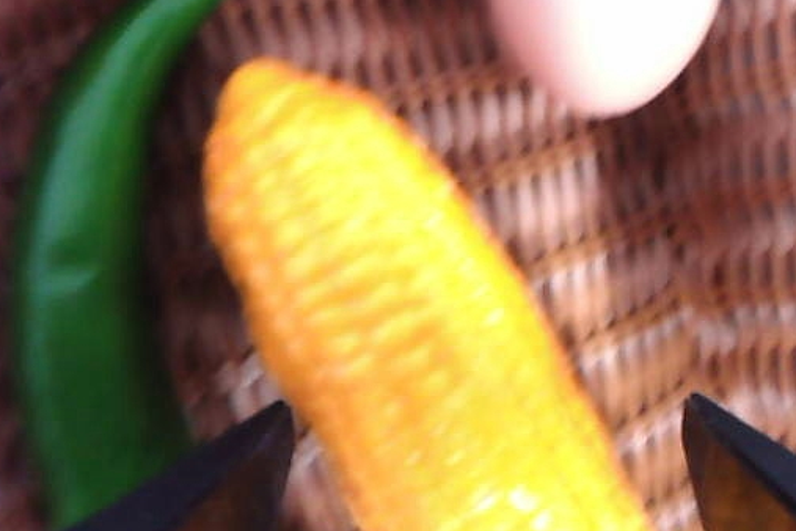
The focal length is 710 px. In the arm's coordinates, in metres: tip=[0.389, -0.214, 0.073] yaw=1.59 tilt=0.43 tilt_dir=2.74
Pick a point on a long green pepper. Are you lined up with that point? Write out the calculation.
Long green pepper: pixel (87, 263)
Going straight down, the gripper lands at: (496, 417)
Error right in the image ≈ -0.067 m
Error up in the image ≈ 0.027 m
Image right, in the arm's axes = (cos(yaw), sin(yaw)) = (cos(1.59), sin(1.59)) = (-0.019, 1.000)
Image up, in the arm's axes = (-sin(yaw), cos(yaw)) = (-1.000, -0.019)
Move = error right × image right + error up × image up = -0.067 × (-0.019, 1.000) + 0.027 × (-1.000, -0.019) = (-0.026, -0.068) m
Goal = tip + move = (0.389, -0.214) + (-0.026, -0.068) = (0.363, -0.282) m
Distance to move = √((-0.026)² + (-0.068)²) = 0.073 m
Lined up (within 0.02 m)? 0.073 ≥ 0.02, so no
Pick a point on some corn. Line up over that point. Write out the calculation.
Corn: pixel (434, 388)
Going straight down, the gripper lands at: (496, 417)
Error right in the image ≈ -0.012 m
Error up in the image ≈ 0.007 m
Image right, in the arm's axes = (cos(yaw), sin(yaw)) = (cos(1.59), sin(1.59)) = (-0.019, 1.000)
Image up, in the arm's axes = (-sin(yaw), cos(yaw)) = (-1.000, -0.019)
Move = error right × image right + error up × image up = -0.012 × (-0.019, 1.000) + 0.007 × (-1.000, -0.019) = (-0.007, -0.012) m
Goal = tip + move = (0.389, -0.214) + (-0.007, -0.012) = (0.382, -0.226) m
Distance to move = √((-0.007)² + (-0.012)²) = 0.014 m
Lined up before the move (within 0.02 m)? 0.014 < 0.02, so yes
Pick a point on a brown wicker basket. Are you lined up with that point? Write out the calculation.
Brown wicker basket: pixel (793, 277)
Going straight down, the gripper lands at: (496, 417)
Error right in the image ≈ 0.062 m
Error up in the image ≈ 0.024 m
Image right, in the arm's axes = (cos(yaw), sin(yaw)) = (cos(1.59), sin(1.59)) = (-0.019, 1.000)
Image up, in the arm's axes = (-sin(yaw), cos(yaw)) = (-1.000, -0.019)
Move = error right × image right + error up × image up = 0.062 × (-0.019, 1.000) + 0.024 × (-1.000, -0.019) = (-0.025, 0.062) m
Goal = tip + move = (0.389, -0.214) + (-0.025, 0.062) = (0.364, -0.152) m
Distance to move = √((-0.025)² + 0.062²) = 0.067 m
Lined up (within 0.02 m)? 0.067 ≥ 0.02, so no
